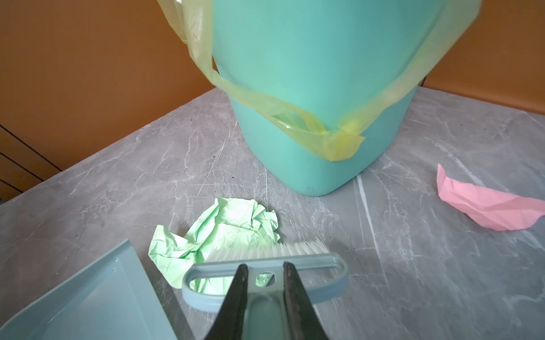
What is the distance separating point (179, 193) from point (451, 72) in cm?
49.4

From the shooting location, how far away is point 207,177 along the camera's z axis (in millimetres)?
294

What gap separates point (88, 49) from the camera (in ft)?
1.20

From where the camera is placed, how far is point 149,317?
17.7 cm

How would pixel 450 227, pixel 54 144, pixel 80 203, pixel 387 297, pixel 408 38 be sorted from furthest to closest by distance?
pixel 54 144, pixel 80 203, pixel 450 227, pixel 387 297, pixel 408 38

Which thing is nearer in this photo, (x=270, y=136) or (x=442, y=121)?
(x=270, y=136)

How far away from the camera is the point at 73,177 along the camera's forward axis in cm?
36.1

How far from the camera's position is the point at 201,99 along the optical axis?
474 mm

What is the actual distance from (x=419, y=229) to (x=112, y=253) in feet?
1.05

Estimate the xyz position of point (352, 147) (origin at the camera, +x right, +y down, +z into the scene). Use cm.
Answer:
(6.5, -1.2, 14.4)

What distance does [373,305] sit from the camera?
0.529ft

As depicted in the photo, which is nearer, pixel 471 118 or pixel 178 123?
pixel 471 118

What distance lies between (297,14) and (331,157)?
96mm

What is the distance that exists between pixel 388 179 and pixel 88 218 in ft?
1.39

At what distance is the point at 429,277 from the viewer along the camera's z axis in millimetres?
167

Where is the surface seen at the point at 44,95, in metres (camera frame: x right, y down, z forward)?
(-0.413, -0.119, 0.357)

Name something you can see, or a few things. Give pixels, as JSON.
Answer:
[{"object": "brush", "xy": [312, 265]}]

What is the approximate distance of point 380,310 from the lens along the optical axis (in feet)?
0.52
